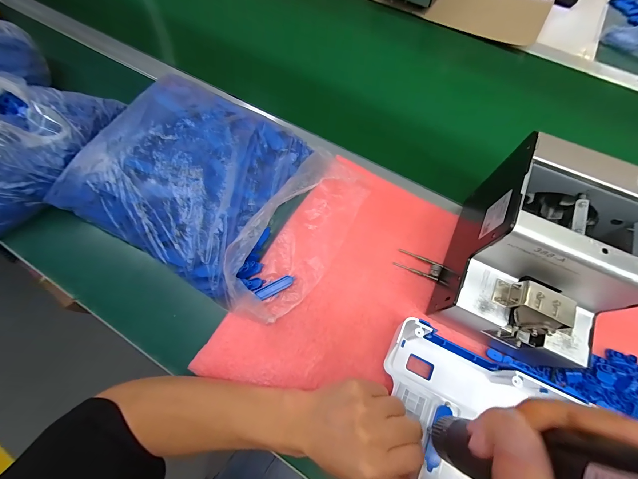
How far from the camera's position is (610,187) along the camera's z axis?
0.238 metres

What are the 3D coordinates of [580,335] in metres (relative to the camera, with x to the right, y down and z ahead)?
(0.242, 0.088, 0.253)

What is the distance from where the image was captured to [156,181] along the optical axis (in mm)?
344

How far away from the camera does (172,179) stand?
0.352 m

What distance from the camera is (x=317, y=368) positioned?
1.027ft

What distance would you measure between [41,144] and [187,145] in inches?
7.15

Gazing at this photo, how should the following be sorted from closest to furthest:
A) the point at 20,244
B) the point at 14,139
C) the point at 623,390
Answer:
the point at 623,390
the point at 14,139
the point at 20,244

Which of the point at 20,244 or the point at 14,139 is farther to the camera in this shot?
the point at 20,244

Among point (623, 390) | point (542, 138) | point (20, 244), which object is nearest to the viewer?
point (542, 138)

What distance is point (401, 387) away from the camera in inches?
11.17

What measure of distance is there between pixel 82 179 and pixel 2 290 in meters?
0.429

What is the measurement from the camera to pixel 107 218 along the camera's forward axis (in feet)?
1.130

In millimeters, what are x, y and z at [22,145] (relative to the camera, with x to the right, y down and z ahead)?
(-377, -120, 347)

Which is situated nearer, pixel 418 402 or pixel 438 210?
pixel 418 402

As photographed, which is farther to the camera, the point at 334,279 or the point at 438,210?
the point at 438,210

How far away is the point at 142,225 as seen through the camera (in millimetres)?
330

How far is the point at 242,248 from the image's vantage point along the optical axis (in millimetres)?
334

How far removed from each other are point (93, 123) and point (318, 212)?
35.8 centimetres

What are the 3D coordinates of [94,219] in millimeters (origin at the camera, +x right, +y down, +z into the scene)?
(-290, -26, 352)

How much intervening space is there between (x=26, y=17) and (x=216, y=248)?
702 millimetres

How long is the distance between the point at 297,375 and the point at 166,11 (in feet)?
4.506

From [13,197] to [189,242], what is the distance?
244mm

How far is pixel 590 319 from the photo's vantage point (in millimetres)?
257
